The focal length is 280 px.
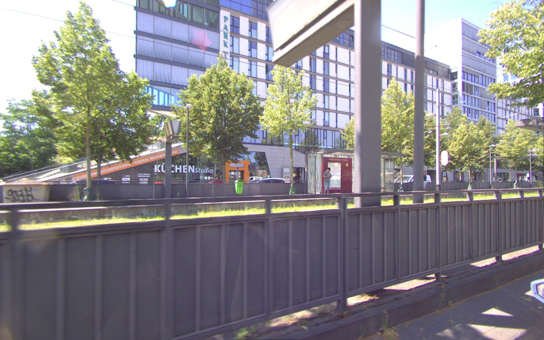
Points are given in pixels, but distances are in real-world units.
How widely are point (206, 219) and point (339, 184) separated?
11.8 meters

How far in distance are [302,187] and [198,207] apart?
8061mm

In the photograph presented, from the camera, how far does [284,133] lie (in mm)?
16968

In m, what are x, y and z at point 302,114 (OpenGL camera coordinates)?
(1.57, 3.10, -15.50)

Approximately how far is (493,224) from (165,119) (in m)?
67.9

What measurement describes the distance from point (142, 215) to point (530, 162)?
81.5 metres

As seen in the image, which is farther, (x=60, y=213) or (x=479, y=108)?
(x=479, y=108)

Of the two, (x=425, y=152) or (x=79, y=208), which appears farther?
(x=425, y=152)

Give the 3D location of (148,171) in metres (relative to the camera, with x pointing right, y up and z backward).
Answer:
(-16.04, 0.07, -35.75)

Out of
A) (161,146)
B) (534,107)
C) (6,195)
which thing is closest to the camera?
(534,107)

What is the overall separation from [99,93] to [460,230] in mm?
13270

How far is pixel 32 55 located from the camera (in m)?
1.78

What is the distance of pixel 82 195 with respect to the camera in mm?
11759

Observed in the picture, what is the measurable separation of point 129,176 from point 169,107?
393 inches

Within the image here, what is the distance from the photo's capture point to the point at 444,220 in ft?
10.4

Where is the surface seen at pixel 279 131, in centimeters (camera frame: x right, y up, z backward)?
(32, 236, -1675)

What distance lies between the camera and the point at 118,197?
492 inches

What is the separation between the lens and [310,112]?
16664 millimetres

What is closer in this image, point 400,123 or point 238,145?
point 400,123

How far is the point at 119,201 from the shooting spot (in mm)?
11529

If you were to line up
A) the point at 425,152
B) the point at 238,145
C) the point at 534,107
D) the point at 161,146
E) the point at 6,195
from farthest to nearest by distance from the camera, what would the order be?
1. the point at 425,152
2. the point at 161,146
3. the point at 238,145
4. the point at 6,195
5. the point at 534,107

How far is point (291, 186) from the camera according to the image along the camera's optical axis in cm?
1708

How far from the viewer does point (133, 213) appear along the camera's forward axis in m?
9.89
